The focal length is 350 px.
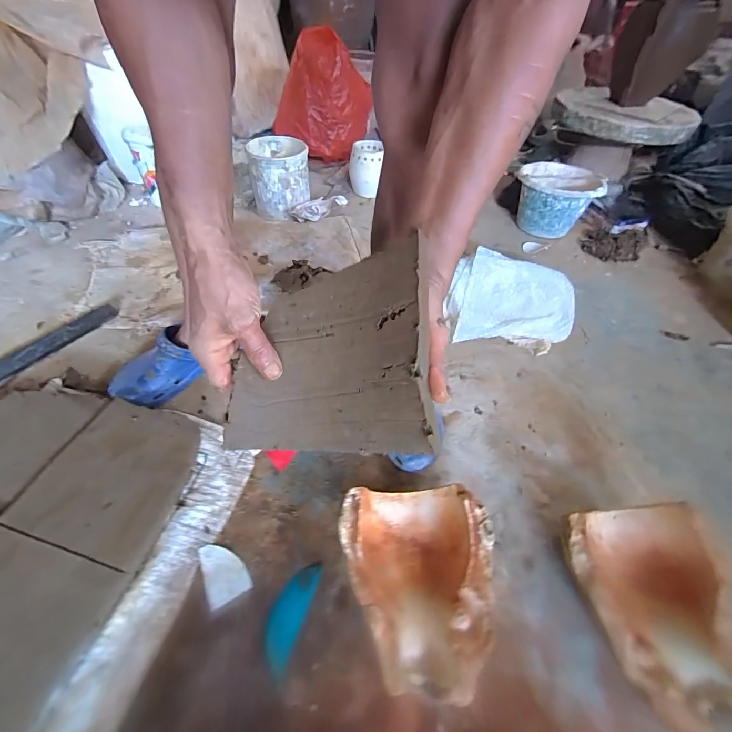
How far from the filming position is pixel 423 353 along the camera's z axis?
0.934ft

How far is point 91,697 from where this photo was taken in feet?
1.30

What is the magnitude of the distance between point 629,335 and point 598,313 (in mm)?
88

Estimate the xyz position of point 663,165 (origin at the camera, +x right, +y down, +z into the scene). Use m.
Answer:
(1.069, -0.720, 1.242)

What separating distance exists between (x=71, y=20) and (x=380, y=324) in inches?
80.89

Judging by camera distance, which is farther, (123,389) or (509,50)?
(123,389)

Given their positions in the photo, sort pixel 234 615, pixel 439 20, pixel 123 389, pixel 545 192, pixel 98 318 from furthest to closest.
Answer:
pixel 545 192
pixel 98 318
pixel 123 389
pixel 234 615
pixel 439 20

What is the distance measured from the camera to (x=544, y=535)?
53.6 centimetres

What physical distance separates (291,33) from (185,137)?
181.9cm

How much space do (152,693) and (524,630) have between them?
0.46m

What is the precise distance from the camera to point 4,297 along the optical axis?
0.80 meters

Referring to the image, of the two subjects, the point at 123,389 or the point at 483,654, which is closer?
the point at 483,654

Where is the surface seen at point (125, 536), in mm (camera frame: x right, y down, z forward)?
(-306, 217, 442)

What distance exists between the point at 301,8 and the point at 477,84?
1806mm

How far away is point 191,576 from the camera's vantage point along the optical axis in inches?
18.70

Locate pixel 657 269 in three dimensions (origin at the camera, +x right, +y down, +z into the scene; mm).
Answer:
(854, -283, 1015)

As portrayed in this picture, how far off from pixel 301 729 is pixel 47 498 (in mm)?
433

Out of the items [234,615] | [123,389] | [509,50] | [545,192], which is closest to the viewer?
[509,50]

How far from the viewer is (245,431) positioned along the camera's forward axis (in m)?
0.33

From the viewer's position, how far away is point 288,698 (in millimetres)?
407

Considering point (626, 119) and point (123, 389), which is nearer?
point (123, 389)

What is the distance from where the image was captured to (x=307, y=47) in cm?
109.2

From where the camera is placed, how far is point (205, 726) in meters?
0.39
